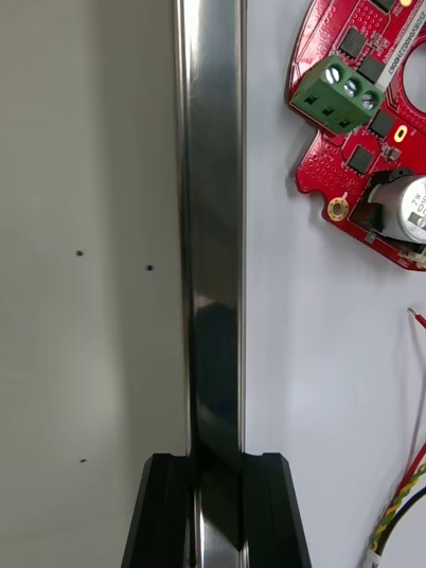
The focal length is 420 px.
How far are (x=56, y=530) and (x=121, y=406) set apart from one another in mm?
46

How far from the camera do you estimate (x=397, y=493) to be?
0.176m

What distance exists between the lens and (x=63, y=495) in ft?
0.430

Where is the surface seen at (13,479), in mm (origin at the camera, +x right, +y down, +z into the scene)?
(-59, 58, 126)

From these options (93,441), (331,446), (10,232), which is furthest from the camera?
(331,446)

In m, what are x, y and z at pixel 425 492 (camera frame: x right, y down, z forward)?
(0.090, 0.088, 0.178)

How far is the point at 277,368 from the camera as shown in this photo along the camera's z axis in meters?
0.137

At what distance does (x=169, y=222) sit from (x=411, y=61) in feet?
0.284

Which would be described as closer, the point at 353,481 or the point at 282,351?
the point at 282,351

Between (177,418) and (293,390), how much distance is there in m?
0.039

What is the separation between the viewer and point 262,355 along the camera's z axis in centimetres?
13.4

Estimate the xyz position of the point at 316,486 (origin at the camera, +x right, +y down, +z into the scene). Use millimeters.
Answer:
(39, 76, 159)

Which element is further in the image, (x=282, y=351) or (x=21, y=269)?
(x=282, y=351)

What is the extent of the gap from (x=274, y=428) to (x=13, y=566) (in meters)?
0.092

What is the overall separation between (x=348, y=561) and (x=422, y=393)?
7.9cm

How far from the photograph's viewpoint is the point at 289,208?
0.121 m

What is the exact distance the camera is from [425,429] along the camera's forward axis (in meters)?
0.167

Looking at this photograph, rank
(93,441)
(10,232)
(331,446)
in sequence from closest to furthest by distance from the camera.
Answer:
1. (10,232)
2. (93,441)
3. (331,446)

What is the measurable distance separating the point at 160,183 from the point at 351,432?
113mm

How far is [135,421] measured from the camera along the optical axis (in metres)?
0.132

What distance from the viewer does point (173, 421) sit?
136 mm

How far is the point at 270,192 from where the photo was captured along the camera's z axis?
0.118m

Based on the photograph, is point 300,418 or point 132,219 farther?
point 300,418
